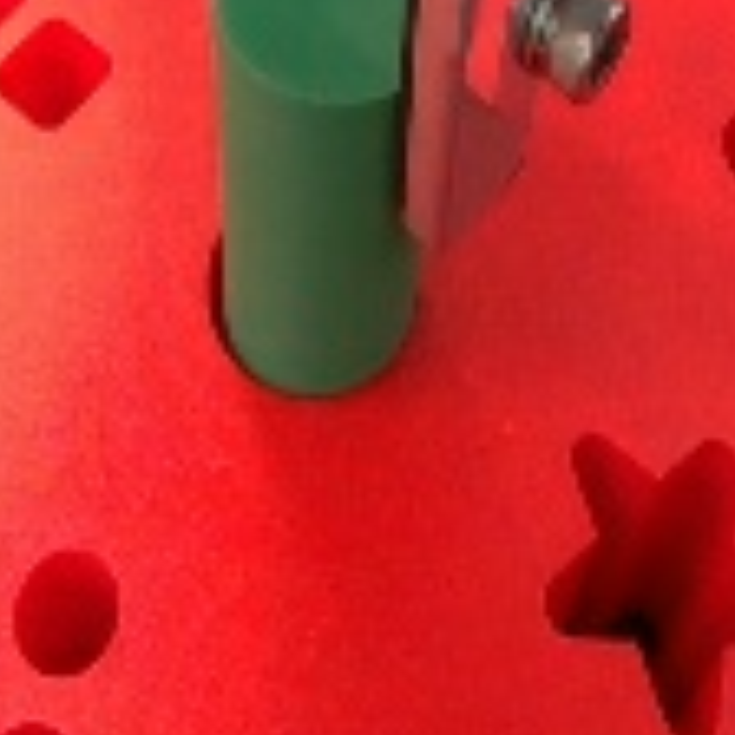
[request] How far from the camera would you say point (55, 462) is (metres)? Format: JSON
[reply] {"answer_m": 0.158}
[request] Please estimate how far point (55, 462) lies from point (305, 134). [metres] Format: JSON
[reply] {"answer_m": 0.060}
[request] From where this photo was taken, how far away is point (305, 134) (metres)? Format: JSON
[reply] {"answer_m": 0.129}
